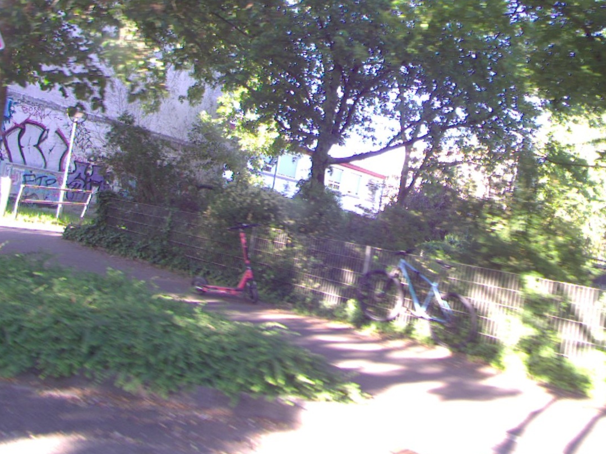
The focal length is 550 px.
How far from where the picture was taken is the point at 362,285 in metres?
7.99

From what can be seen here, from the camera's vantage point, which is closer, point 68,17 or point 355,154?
point 68,17

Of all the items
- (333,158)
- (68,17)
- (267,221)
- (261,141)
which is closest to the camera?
(68,17)

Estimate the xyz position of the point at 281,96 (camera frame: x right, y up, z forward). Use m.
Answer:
(-0.57, 3.47, 15.25)

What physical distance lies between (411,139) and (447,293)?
11.5 meters

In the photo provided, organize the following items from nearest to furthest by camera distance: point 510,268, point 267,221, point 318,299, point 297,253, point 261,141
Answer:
point 510,268 → point 318,299 → point 297,253 → point 267,221 → point 261,141

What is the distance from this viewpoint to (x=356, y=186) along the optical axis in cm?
5343

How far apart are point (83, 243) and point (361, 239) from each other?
6990 mm

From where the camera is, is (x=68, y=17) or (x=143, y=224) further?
(x=143, y=224)

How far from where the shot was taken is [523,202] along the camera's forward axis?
25.6 feet

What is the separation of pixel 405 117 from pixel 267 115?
6.57 meters

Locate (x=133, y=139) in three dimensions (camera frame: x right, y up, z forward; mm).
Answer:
(-3639, 1834, 12360)

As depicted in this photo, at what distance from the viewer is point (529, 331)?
6.48 metres

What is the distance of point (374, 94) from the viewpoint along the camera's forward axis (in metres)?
15.3

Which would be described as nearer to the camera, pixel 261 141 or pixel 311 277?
pixel 311 277

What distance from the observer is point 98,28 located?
5255mm

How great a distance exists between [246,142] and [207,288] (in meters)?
15.9

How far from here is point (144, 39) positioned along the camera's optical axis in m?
6.05

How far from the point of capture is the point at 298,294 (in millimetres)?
9014

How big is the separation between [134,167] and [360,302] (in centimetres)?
766

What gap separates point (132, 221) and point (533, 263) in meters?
9.31

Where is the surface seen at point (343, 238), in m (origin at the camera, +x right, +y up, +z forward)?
(0.67, -0.18, 9.05)

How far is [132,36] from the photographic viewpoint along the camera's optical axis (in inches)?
232
